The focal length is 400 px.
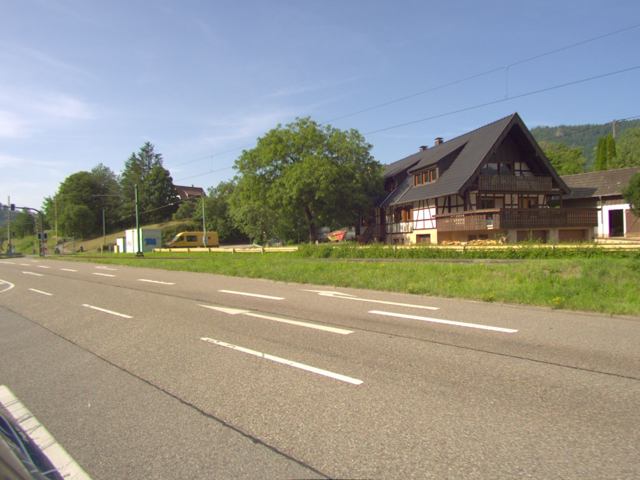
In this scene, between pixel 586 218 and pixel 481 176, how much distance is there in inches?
302

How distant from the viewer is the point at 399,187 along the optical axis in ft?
120

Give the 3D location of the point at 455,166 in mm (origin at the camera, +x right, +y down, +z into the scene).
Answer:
(10082, -5314, 29324)

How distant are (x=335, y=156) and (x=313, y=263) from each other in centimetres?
2483

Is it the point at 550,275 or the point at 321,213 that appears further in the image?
the point at 321,213

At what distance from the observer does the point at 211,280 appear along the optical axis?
1322 centimetres

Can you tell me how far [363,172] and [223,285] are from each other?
83.6ft

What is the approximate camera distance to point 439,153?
3270cm

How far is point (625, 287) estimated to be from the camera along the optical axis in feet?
26.0

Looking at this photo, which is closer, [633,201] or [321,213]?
[633,201]

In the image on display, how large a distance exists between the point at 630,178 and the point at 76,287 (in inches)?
1382

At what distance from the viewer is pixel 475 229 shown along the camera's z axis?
27.5m

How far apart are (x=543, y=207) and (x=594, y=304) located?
2047 cm

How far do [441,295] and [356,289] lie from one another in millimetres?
2325

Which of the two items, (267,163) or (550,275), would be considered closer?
(550,275)

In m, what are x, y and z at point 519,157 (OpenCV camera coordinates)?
(15.31, -6.19, 30.08)

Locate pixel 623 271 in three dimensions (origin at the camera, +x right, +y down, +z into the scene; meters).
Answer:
(6.74, 0.68, 8.66)

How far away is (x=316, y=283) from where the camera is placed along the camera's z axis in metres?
11.8

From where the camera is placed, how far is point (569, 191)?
3145 centimetres

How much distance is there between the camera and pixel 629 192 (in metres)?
24.9

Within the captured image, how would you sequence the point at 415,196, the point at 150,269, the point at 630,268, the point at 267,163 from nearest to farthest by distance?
1. the point at 630,268
2. the point at 150,269
3. the point at 415,196
4. the point at 267,163

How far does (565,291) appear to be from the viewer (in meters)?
8.03

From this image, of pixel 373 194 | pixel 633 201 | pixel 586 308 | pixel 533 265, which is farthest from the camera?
pixel 373 194
